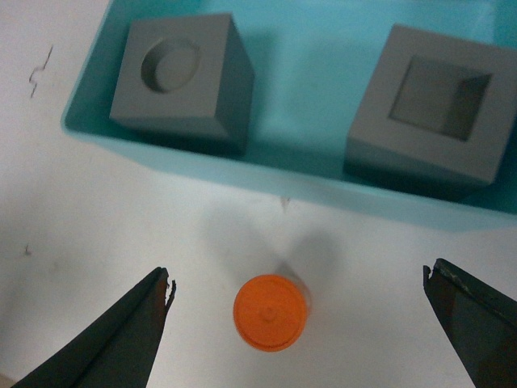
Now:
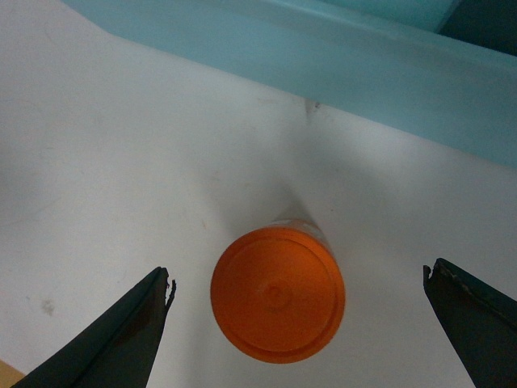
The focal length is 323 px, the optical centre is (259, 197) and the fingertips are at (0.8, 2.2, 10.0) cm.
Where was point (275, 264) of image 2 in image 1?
[267, 295]
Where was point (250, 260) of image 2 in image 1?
[253, 295]
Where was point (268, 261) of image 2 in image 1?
[263, 294]
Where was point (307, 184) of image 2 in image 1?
[289, 251]
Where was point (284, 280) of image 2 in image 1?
[273, 304]
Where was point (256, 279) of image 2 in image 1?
[257, 305]
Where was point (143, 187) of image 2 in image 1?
[180, 266]
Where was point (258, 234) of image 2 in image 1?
[255, 279]
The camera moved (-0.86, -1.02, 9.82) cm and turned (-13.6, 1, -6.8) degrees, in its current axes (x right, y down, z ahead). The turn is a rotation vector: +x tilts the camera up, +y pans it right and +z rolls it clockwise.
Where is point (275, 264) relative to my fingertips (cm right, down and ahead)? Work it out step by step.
Same point in image 1: (267, 295)
Lens distortion: small
Corrected for the turn = (267, 295) rotated by (13.6, -1, 6.8) degrees = (254, 216)
Shift in y = 216 - 264 = -48 px
Pixels from centre = 216 - 197 = 19 px
Depth = (focal length * move down - pixels from centre * move ahead) / shift = (323 * (-1.02) - 19 * 9.82) / (-48) = (-329.46 - 186.58) / (-48) = -516.04 / (-48) = 10.8 cm
Right of the camera = (x - centre x) * depth / focal length = (275 - 259) * 10.8 / 323 = 0.5 cm
Down from the camera = (y - centre y) * depth / focal length = (264 - 197) * 10.8 / 323 = 2.2 cm
Offset = (right, down, depth) - fingertips = (0.5, 2.2, 10.8) - (0.8, 2.2, 10.0) = (-0.3, 0.0, 0.8) cm
Between the fingers? maybe
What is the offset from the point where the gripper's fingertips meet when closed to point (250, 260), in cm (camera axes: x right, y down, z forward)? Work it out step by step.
Same point in image 1: (253, 295)
Lens distortion: small
Corrected for the turn = (253, 295) rotated by (13.6, -1, 6.8) degrees = (241, 214)
Shift in y = 214 - 260 = -46 px
Pixels from centre = 214 - 197 = 17 px
Depth = (focal length * move down - pixels from centre * move ahead) / shift = (323 * (-1.02) - 17 * 9.82) / (-46) = (-329.46 - 166.94) / (-46) = -496.4 / (-46) = 10.8 cm
Right of the camera = (x - centre x) * depth / focal length = (250 - 259) * 10.8 / 323 = -0.3 cm
Down from the camera = (y - centre y) * depth / focal length = (260 - 197) * 10.8 / 323 = 2.1 cm
Offset = (right, down, depth) - fingertips = (-0.3, 2.1, 10.8) - (0.8, 2.2, 10.0) = (-1.1, -0.1, 0.8) cm
Between the fingers? maybe
